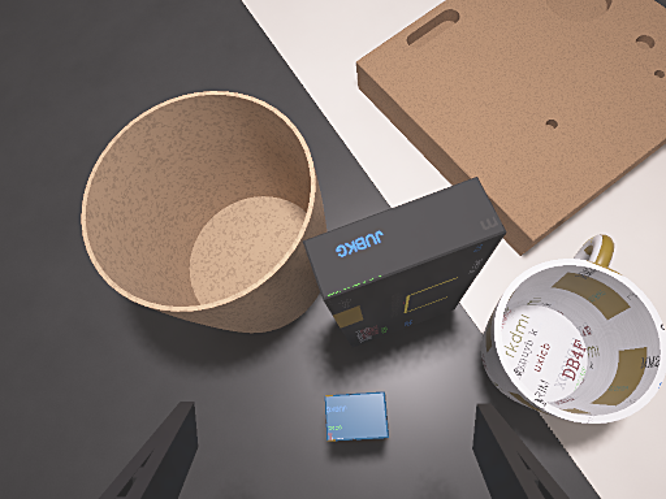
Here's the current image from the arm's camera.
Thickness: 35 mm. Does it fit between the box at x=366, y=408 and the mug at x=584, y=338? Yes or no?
Yes
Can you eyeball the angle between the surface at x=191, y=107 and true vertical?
1°
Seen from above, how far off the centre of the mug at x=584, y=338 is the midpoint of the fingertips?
115 mm
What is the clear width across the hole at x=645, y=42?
12 mm
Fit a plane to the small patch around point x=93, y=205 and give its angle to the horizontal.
88°
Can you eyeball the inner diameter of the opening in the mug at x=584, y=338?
72 mm
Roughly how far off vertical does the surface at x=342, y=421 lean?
90°
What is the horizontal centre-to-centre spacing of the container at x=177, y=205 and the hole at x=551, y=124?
221 mm
